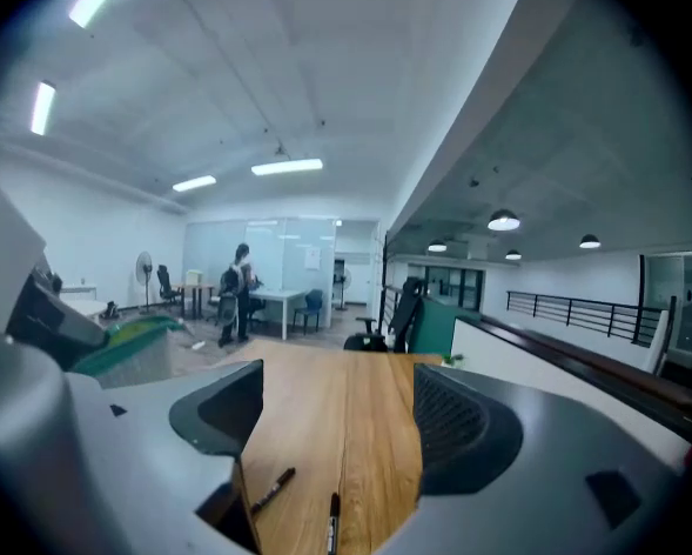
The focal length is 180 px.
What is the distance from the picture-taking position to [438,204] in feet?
13.454

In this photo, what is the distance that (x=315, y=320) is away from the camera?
140.53 inches

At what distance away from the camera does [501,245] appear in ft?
16.194

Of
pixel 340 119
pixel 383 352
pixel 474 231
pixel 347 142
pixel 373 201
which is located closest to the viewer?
pixel 383 352

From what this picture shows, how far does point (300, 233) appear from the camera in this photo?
12.275 ft

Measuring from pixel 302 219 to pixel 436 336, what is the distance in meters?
3.507

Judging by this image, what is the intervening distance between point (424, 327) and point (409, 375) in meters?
0.742

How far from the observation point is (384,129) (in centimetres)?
256.7

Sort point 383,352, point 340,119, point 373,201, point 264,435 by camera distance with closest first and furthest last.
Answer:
point 264,435, point 383,352, point 340,119, point 373,201

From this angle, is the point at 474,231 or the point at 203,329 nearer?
the point at 203,329

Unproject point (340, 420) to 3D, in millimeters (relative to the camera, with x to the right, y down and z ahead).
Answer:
(-12, 382, 397)

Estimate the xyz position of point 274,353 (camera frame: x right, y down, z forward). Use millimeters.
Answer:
(-334, 356, 754)

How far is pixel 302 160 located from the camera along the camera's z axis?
96.04 inches

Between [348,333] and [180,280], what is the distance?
5036mm

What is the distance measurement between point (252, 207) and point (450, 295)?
7.291 metres

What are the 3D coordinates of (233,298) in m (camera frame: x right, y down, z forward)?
(-1.680, 0.305, 2.349)

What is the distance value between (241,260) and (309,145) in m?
2.607

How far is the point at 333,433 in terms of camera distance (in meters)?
0.349

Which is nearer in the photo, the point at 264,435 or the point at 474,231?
the point at 264,435

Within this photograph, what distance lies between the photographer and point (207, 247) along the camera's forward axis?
389.5cm

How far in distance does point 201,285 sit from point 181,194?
3177 millimetres

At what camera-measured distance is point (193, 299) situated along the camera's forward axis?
3166 mm

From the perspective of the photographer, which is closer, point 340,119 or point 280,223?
point 340,119
